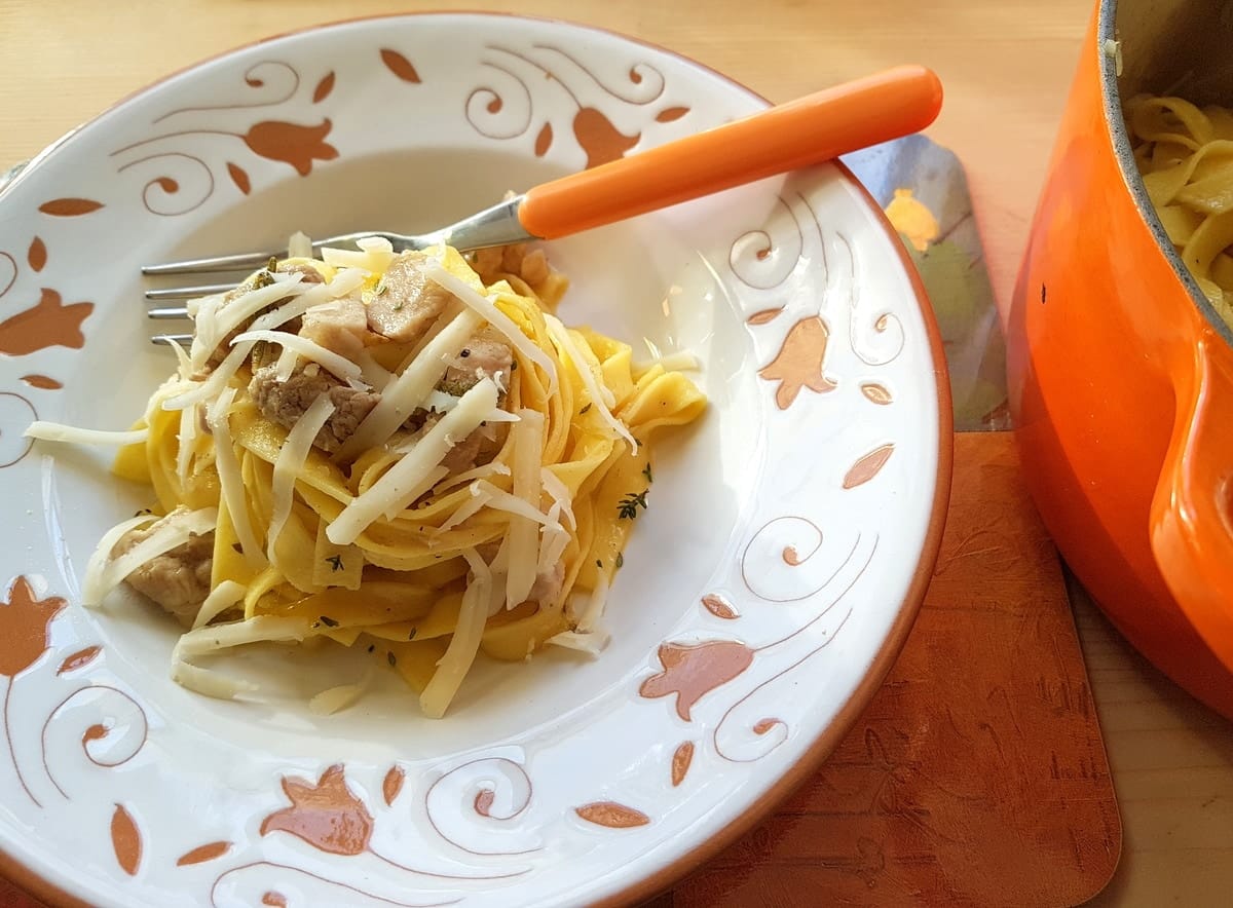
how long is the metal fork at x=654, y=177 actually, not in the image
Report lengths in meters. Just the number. 0.201
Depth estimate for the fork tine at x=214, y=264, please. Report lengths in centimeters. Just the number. 36.8
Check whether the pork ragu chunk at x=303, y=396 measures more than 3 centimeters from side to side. No.
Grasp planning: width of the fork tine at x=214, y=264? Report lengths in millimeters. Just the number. 4
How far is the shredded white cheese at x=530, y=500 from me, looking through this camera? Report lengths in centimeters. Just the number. 32.7
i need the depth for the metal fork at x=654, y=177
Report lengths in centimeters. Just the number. 35.0
